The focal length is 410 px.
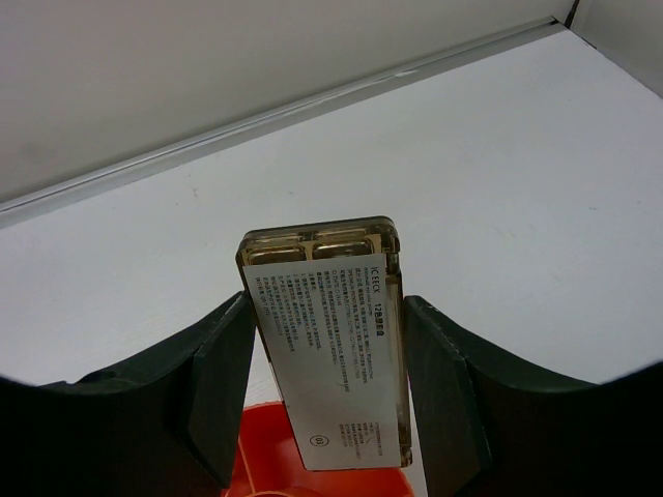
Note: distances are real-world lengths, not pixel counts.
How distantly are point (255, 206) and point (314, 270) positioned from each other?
11.76 inches

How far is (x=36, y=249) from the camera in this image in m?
0.400

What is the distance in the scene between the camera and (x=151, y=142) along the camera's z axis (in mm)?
476

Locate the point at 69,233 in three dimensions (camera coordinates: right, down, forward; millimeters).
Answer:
(-260, -14, 408)

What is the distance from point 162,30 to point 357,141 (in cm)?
22.2

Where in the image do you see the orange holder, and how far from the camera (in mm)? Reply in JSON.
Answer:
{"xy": [271, 460], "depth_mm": 245}

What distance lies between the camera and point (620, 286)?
0.350 meters

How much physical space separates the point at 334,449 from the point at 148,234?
0.305 metres

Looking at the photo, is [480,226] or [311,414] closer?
[311,414]

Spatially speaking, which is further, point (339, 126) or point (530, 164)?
point (339, 126)

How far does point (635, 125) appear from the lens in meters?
0.444

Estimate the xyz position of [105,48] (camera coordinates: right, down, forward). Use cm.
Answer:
(-20.7, -18.5, 37.5)

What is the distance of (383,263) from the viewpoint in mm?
124

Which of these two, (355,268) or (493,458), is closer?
(493,458)

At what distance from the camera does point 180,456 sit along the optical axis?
79 mm

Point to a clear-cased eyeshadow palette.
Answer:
(326,343)

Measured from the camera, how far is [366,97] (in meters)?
0.492

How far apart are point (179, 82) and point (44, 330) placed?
0.907 ft

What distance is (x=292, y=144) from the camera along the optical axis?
455 mm
